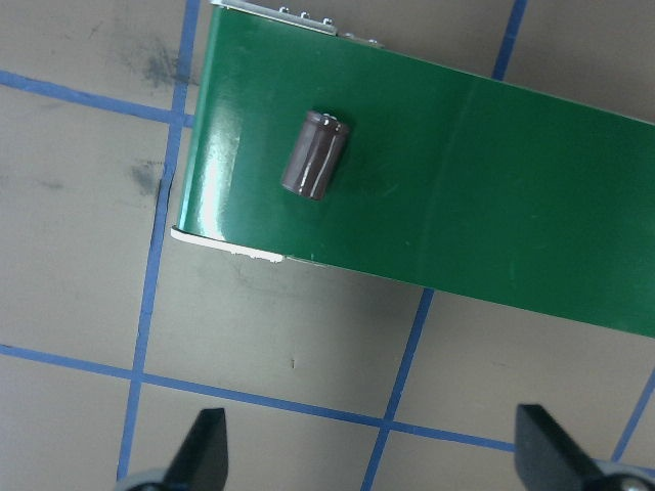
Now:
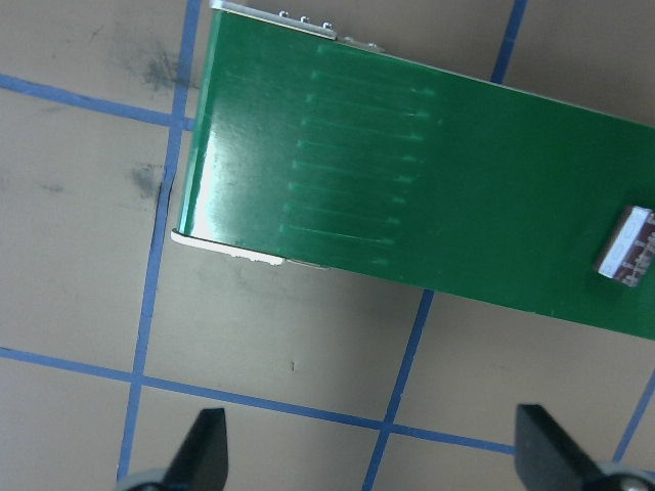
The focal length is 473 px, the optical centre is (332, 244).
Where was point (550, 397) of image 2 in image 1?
[550, 396]
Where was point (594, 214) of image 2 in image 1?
[595, 211]
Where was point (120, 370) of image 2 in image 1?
[120, 367]
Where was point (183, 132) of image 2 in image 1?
[183, 129]
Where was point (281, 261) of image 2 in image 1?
[282, 258]
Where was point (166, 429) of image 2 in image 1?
[165, 426]
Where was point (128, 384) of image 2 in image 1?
[128, 381]
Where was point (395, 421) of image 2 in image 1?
[395, 419]
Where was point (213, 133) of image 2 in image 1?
[213, 129]
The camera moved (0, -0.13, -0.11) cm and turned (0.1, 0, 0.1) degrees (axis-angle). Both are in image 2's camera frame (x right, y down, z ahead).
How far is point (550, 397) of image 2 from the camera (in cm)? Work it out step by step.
Same point in image 1: (550, 396)
Lens distortion: small
Without the rotation = (550, 396) rotated by (-0.1, 0, -0.1) degrees = (550, 397)
Parallax in x = 550 − 550 = 0 px, too small to triangulate
Depth ≈ 45.8 cm
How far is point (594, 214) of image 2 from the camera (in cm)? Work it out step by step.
Same point in image 1: (595, 211)
Lens distortion: small
Without the rotation = (595, 211) rotated by (-0.1, 0, -0.1) degrees = (595, 211)
Parallax in y = 211 − 214 = -3 px, too small to triangulate
Depth ≈ 34.0 cm
